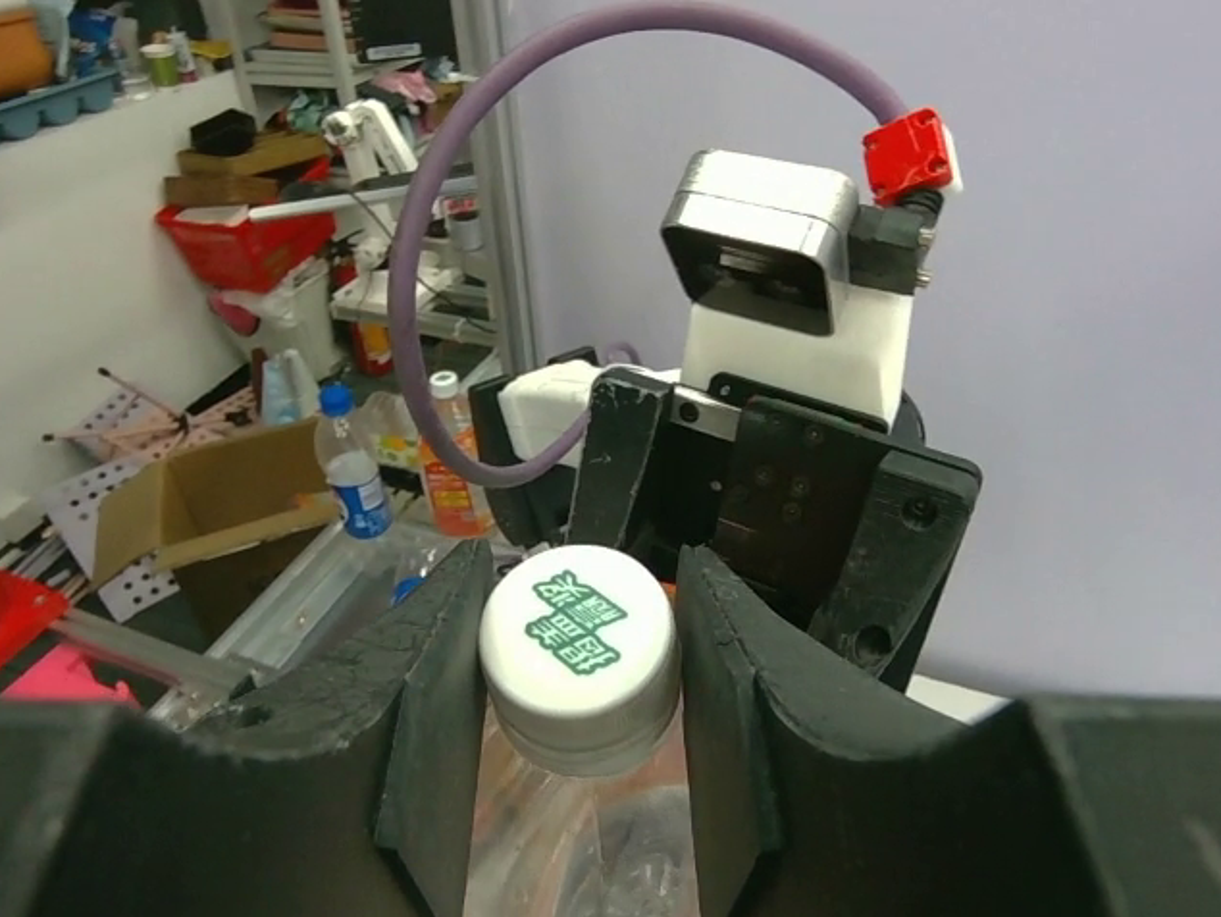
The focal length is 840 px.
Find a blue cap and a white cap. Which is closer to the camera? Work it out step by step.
Blue cap: pixel (337, 395), depth: about 83.0 cm
White cap: pixel (580, 655), depth: about 12.2 cm
Comparison: 12.2 < 83.0
Closer to the camera: white cap
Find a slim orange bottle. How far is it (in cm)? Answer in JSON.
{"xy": [461, 515], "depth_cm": 96.3}
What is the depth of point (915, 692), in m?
0.802
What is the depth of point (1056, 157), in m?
0.516
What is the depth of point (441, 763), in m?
0.096
